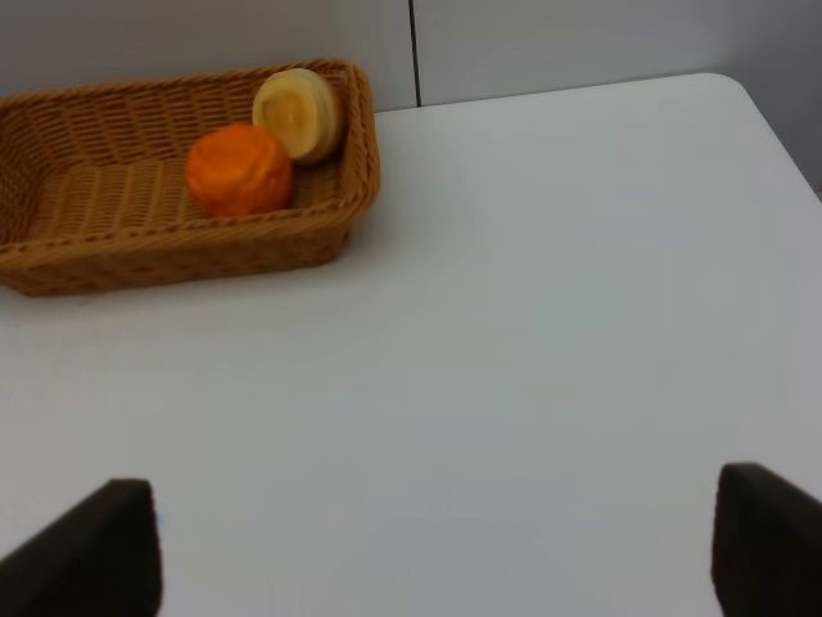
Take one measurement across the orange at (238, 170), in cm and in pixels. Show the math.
Real span ≈ 7.3 cm
Edge pixels: (185, 170), (292, 170)
Span in pixels = 292 − 185 = 107 px
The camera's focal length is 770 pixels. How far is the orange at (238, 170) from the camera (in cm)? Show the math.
Depth = focal length × real span / span in pixels = 770 × 7.3 / 107 = 52.5 cm
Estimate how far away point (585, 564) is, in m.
0.38
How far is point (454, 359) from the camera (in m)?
0.48
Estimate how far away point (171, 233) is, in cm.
48.0
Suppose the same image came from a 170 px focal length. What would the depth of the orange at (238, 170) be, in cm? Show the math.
Depth = focal length × real span / span in pixels = 170 × 7.3 / 107 = 11.6 cm
